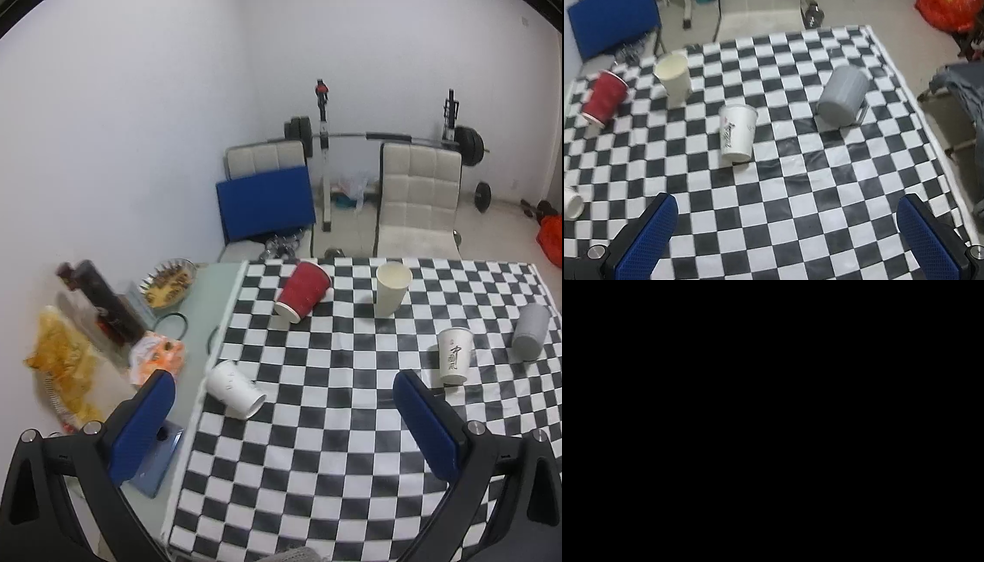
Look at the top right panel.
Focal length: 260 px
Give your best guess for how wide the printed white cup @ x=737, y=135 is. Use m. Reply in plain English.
That'd be about 0.063 metres.
